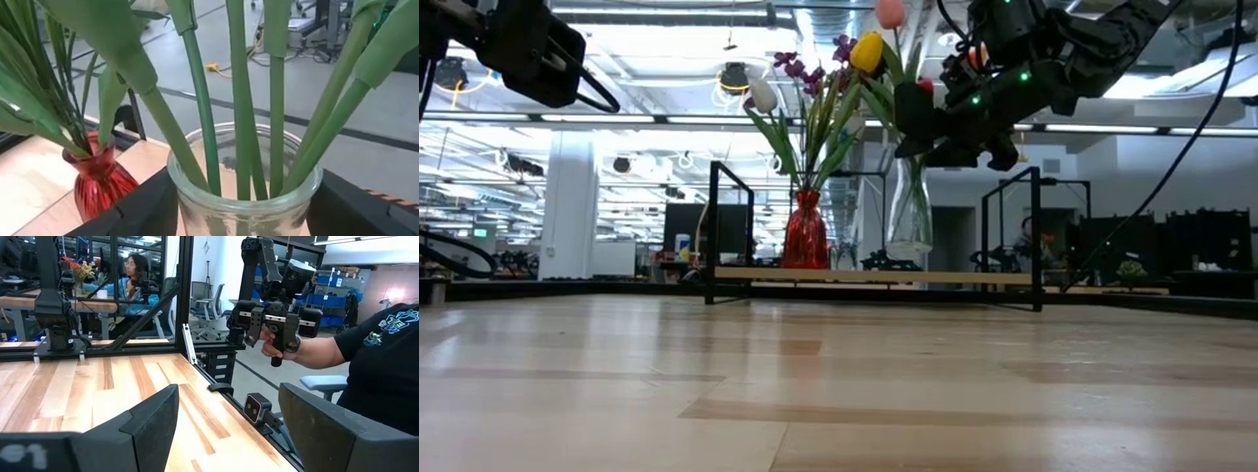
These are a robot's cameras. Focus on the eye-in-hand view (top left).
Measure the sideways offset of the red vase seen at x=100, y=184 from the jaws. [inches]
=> left: 3.6
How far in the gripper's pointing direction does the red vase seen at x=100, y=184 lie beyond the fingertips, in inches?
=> 4.1
